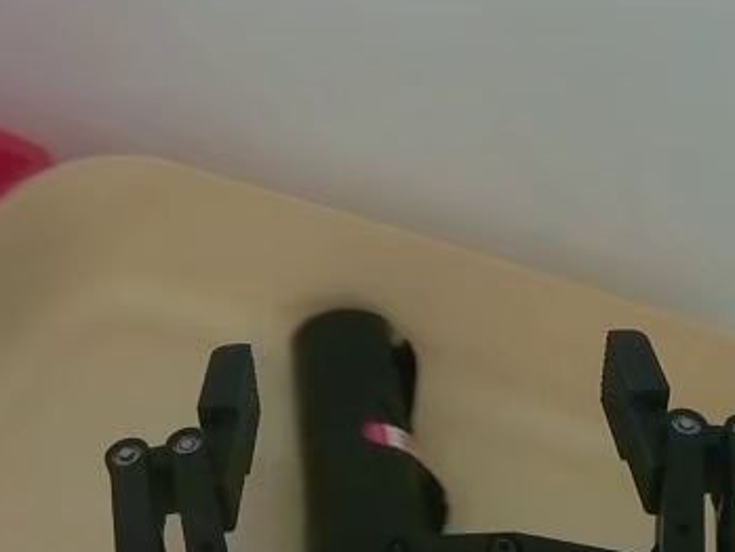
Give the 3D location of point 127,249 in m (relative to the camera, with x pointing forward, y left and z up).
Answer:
(0.401, 0.114, 0.013)

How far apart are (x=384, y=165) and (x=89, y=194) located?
0.135 m

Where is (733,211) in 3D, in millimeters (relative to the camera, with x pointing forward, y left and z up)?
(325, -147, 26)

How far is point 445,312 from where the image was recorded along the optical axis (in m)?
0.380

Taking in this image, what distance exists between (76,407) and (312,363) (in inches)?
3.97

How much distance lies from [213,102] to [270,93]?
0.034 m

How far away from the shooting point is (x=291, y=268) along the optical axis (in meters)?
0.390

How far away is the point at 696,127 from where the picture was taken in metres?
0.308

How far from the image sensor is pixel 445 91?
345 mm

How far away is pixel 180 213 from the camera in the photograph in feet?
1.273

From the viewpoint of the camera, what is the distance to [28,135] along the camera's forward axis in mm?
459

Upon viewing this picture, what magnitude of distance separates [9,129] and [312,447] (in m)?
0.262

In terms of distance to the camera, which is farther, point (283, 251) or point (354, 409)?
point (283, 251)

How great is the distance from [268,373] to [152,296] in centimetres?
7.0

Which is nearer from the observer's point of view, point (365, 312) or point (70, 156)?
point (365, 312)

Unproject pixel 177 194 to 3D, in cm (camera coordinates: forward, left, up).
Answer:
(38.2, 8.7, 3.8)

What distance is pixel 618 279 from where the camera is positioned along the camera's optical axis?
375 millimetres

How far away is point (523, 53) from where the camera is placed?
0.317 metres

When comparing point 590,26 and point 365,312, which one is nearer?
point 590,26

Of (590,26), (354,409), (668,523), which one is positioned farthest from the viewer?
(354,409)

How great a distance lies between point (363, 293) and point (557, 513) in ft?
0.418

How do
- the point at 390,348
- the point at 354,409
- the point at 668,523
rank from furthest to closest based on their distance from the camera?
the point at 390,348
the point at 354,409
the point at 668,523

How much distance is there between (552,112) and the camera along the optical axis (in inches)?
13.00
